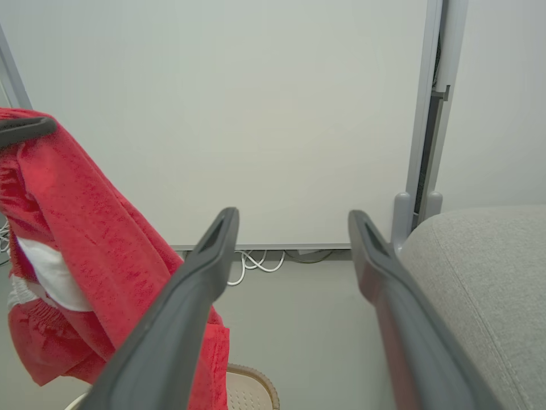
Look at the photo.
Prompt: I'd like to know which is nearer the camera: the spot at pixel (x=180, y=176) or the spot at pixel (x=526, y=21).
1) the spot at pixel (x=526, y=21)
2) the spot at pixel (x=180, y=176)
Response: 1) the spot at pixel (x=526, y=21)

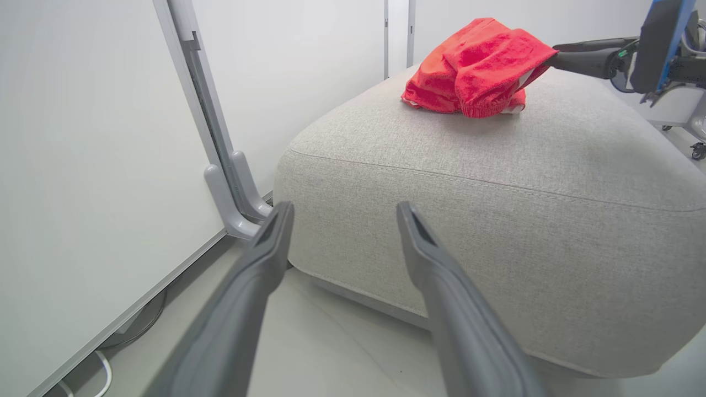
Prompt: I'd like to know which is nearer the camera: the spot at pixel (x=102, y=108) or the spot at pixel (x=309, y=23).
1) the spot at pixel (x=309, y=23)
2) the spot at pixel (x=102, y=108)
Response: 2) the spot at pixel (x=102, y=108)

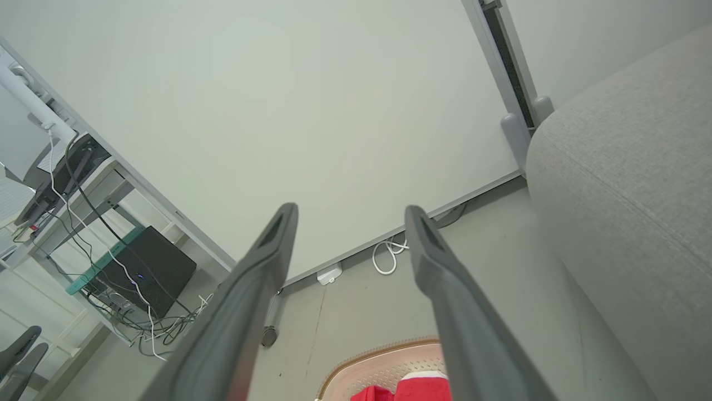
Prompt: I'd like to know which is nearer the camera: the spot at pixel (x=372, y=303) or the spot at pixel (x=618, y=121).
1) the spot at pixel (x=618, y=121)
2) the spot at pixel (x=372, y=303)
Response: 1) the spot at pixel (x=618, y=121)

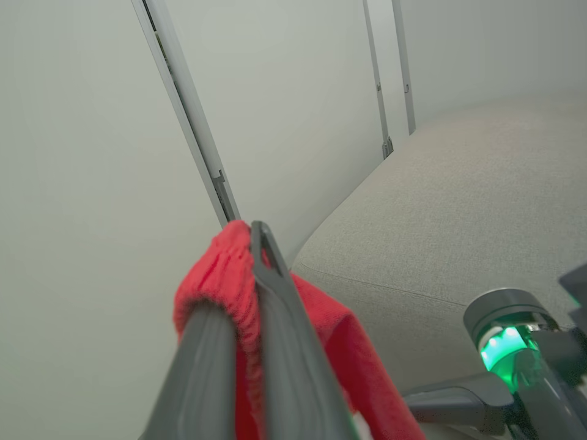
Prompt: I'd like to know which is nearer the camera: the spot at pixel (x=392, y=59) or the spot at pixel (x=279, y=33).
1) the spot at pixel (x=279, y=33)
2) the spot at pixel (x=392, y=59)
Response: 1) the spot at pixel (x=279, y=33)

